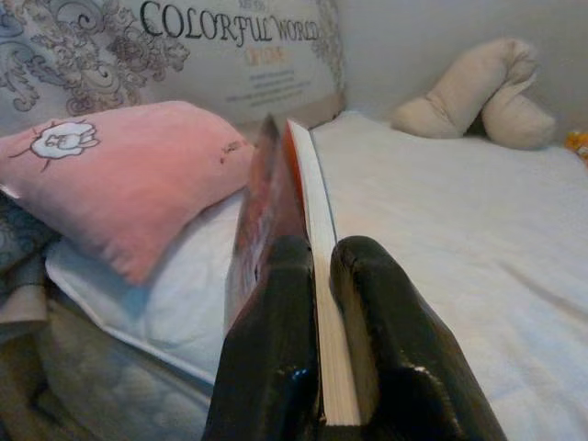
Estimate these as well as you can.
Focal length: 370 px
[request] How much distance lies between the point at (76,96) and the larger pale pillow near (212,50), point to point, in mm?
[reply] 324 mm.
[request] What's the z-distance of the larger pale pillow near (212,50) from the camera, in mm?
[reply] 815 mm.
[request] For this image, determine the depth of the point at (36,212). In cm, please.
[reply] 46.5 cm.
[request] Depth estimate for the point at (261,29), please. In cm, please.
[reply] 93.7 cm.
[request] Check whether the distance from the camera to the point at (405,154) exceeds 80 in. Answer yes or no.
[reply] No.
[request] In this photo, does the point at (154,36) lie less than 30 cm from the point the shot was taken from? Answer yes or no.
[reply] No.
